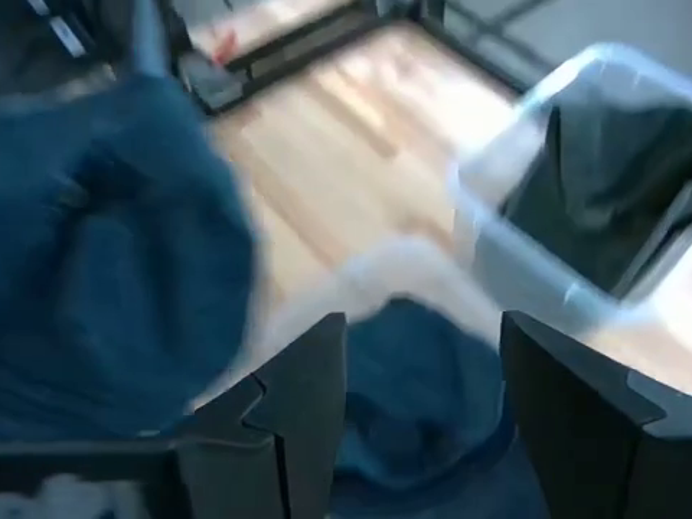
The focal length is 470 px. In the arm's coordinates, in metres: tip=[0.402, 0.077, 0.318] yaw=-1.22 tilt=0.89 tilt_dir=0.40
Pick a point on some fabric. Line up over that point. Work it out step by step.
Fabric: at (408, 469)
Where the gripper would land: (426, 477)
Offset right in the picture ≈ -0.014 m
Offset up in the picture ≈ 0.005 m
Picture right, in the arm's axes = (cos(yaw), sin(yaw)) = (cos(-1.22), sin(-1.22)) = (0.344, -0.939)
Picture up, in the arm's axes = (-sin(yaw), cos(yaw)) = (0.939, 0.344)
Move = offset right * picture right + offset up * picture up = -0.014 * (0.344, -0.939) + 0.005 * (0.939, 0.344) = (0.000, 0.015) m
Goal = tip + move = (0.402, 0.077) + (0.000, 0.015) = (0.402, 0.092) m
Length of the move = sqrt(0.000^2 + 0.015^2) = 0.015 m
Lined up before moving (within 0.02 m)? 0.015 < 0.02, so yes
